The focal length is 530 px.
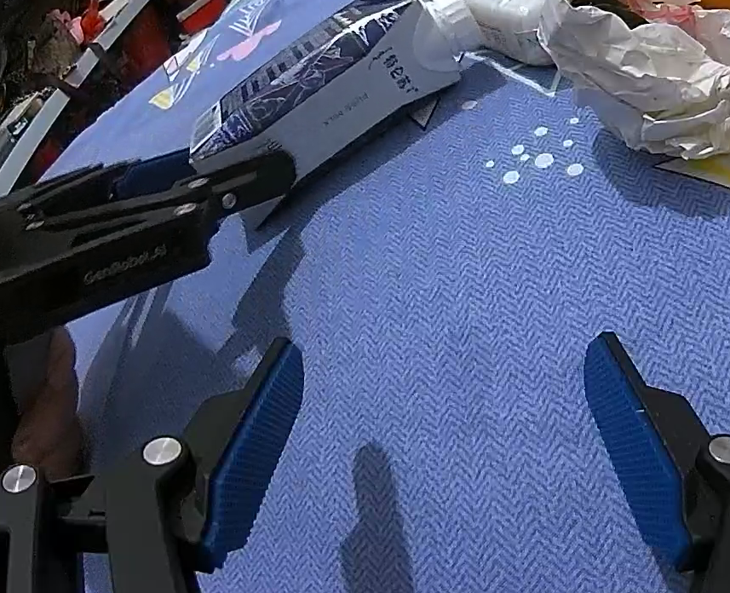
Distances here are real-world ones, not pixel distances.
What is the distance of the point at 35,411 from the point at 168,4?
211.8cm

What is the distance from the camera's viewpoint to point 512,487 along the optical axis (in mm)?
117

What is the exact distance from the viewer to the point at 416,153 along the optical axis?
0.206 meters

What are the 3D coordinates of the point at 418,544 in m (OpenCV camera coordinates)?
(0.011, 0.062, 0.121)

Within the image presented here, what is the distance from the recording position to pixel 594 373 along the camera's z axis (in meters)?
0.108

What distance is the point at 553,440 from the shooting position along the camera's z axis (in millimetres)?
117

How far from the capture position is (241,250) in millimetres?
233

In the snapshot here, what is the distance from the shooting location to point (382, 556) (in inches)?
4.88

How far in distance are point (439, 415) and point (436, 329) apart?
1.09 inches

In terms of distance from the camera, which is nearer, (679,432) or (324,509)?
(679,432)

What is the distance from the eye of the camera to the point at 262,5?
1.611 feet

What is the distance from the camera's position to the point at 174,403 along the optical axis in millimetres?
199

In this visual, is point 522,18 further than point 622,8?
Yes

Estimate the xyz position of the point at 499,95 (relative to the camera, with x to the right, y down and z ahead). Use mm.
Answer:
(55, -82, 200)

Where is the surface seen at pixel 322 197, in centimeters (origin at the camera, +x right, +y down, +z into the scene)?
(-1.9, -4.2, 22.3)

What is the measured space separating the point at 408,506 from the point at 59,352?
0.464ft

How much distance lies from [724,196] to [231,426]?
0.137 m

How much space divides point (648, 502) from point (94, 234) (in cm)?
15.3

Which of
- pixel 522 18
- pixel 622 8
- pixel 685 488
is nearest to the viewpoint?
pixel 685 488

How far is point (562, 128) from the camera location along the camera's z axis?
17.1 cm

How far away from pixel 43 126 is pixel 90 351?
48.61 inches

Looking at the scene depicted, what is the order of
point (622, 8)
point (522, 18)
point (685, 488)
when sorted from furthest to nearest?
point (522, 18) > point (622, 8) > point (685, 488)

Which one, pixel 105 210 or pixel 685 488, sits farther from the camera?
pixel 105 210
